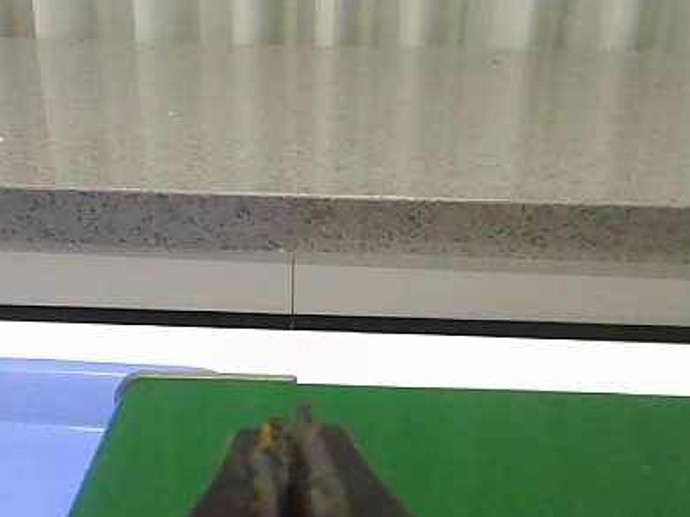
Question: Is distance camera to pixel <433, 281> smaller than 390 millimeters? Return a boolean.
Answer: false

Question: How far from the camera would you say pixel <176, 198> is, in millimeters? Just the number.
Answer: 533

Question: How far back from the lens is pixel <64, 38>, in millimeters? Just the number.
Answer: 1007

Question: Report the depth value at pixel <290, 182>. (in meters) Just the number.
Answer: 0.557

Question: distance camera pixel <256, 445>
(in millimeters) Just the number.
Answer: 111

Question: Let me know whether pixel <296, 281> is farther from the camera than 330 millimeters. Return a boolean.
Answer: true

